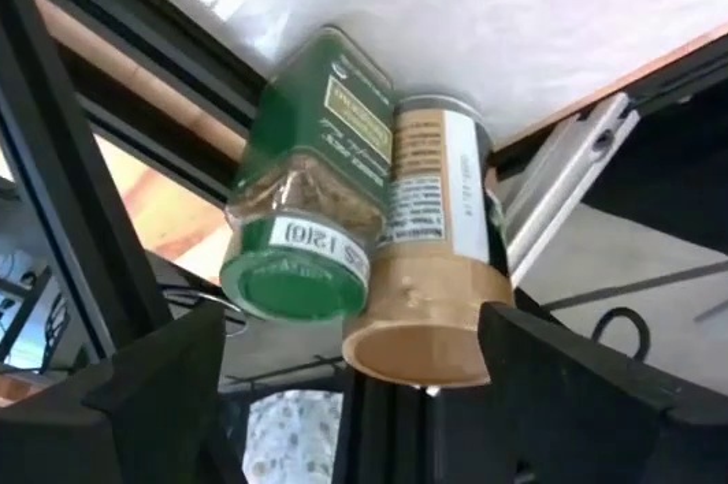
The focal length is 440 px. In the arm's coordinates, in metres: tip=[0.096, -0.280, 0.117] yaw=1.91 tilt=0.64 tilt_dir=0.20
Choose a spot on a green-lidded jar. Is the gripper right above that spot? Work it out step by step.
Green-lidded jar: pixel (308, 183)
Where the gripper would land: (363, 151)
Offset right in the picture ≈ -0.015 m
Offset up in the picture ≈ 0.002 m
Picture right, in the arm's axes = (cos(yaw), sin(yaw)) = (cos(1.91), sin(1.91)) = (-0.333, 0.943)
Picture up, in the arm's axes = (-sin(yaw), cos(yaw)) = (-0.943, -0.333)
Move = offset right × picture right + offset up × picture up = -0.015 × (-0.333, 0.943) + 0.002 × (-0.943, -0.333) = (0.003, -0.015) m
Target = tip + move = (0.096, -0.280) + (0.003, -0.015) = (0.099, -0.295) m
Length of the move = √(0.003² + (-0.015)²) = 0.015 m
Lined up (within 0.02 m)? 0.015 < 0.02, so yes
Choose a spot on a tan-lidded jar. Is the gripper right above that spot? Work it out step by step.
Tan-lidded jar: pixel (433, 238)
Where the gripper would land: (363, 151)
Offset right in the picture ≈ 0.025 m
Offset up in the picture ≈ -0.018 m
Picture right, in the arm's axes = (cos(yaw), sin(yaw)) = (cos(1.91), sin(1.91)) = (-0.333, 0.943)
Picture up, in the arm's axes = (-sin(yaw), cos(yaw)) = (-0.943, -0.333)
Move = offset right × picture right + offset up × picture up = 0.025 × (-0.333, 0.943) + (-0.018) × (-0.943, -0.333) = (0.009, 0.030) m
Target = tip + move = (0.096, -0.280) + (0.009, 0.030) = (0.105, -0.250) m
Length of the move = √(0.009² + 0.030²) = 0.031 m
Lined up (within 0.02 m)? 0.031 ≥ 0.02, so no
